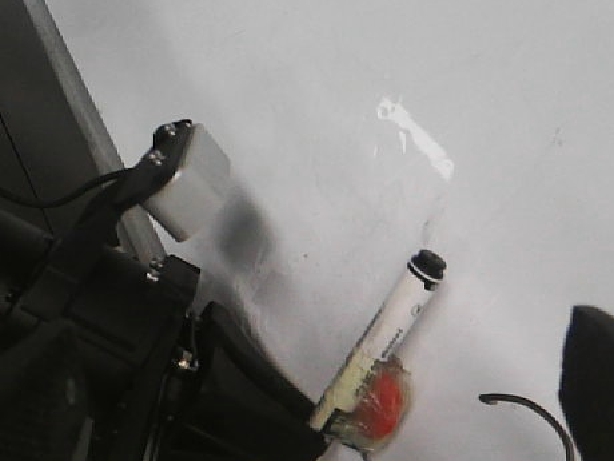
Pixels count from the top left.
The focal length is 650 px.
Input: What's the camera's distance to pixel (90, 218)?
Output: Looks like 26.6 centimeters.
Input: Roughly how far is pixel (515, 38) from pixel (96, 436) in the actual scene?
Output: The distance is about 23.9 centimeters.
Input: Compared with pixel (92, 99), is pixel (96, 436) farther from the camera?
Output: Nope
